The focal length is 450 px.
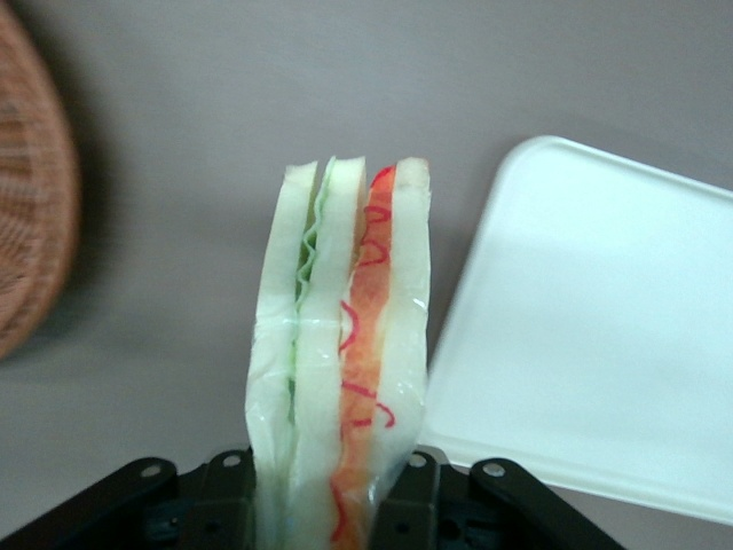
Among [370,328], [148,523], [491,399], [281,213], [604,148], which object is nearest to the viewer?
[148,523]

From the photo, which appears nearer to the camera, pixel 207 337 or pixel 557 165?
pixel 557 165

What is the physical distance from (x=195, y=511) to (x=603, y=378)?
34.9cm

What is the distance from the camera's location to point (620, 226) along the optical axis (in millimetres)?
319

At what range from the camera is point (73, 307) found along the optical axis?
1.078 ft

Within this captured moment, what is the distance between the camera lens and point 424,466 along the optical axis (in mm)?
113

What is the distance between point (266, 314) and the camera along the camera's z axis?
5.25 inches

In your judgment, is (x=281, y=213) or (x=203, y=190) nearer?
(x=281, y=213)

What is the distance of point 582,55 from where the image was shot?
11.32 inches

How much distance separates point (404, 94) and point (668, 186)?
197mm

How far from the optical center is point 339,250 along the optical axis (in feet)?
0.468

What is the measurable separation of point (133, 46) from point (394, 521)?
31.4 centimetres

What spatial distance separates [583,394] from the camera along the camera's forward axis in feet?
1.180

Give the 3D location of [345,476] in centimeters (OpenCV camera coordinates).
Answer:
(-0.6, 4.9, 11.2)

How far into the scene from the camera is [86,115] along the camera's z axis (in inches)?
11.38

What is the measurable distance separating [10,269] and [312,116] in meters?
0.234

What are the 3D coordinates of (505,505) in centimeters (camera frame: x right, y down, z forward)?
(3.0, 5.0, 9.8)

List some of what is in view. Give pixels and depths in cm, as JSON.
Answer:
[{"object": "sandwich", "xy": [341, 345], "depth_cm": 12.6}, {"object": "tray", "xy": [607, 332], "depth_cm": 34.4}]
